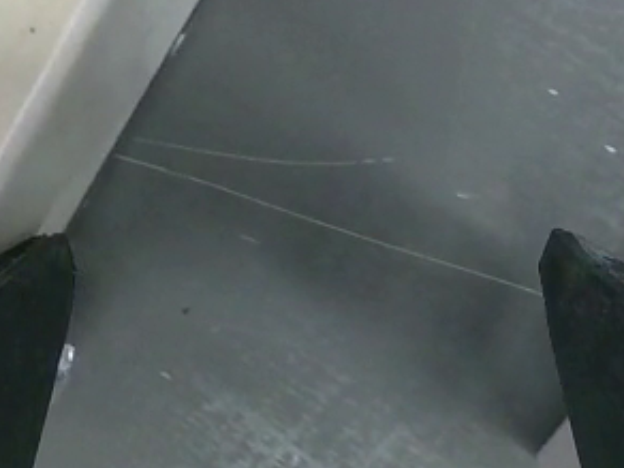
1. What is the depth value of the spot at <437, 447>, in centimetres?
~18.8cm
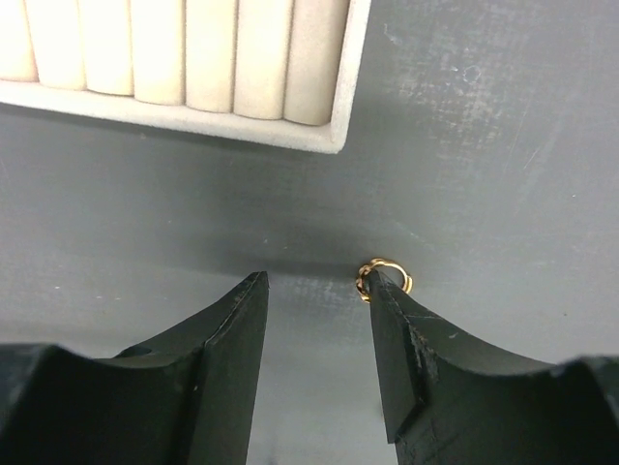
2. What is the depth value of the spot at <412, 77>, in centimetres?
~11.9cm
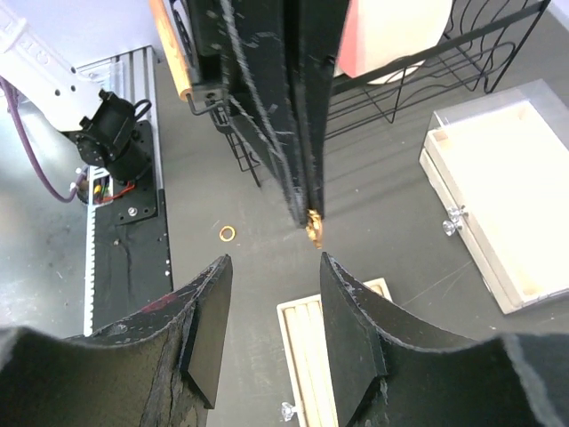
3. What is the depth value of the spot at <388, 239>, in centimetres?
~46.2cm
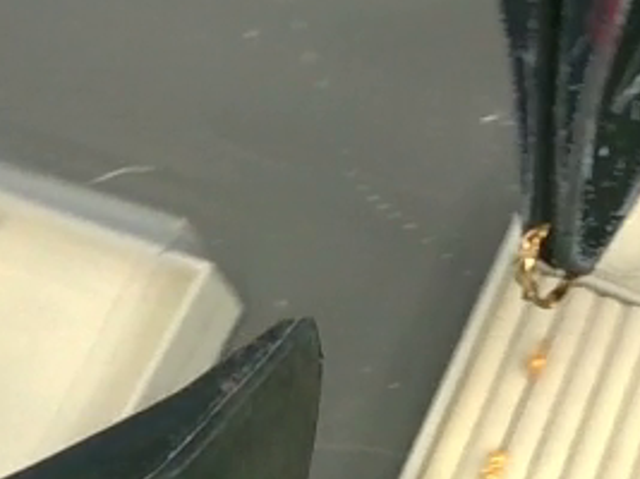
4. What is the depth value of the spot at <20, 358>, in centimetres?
~47.9cm
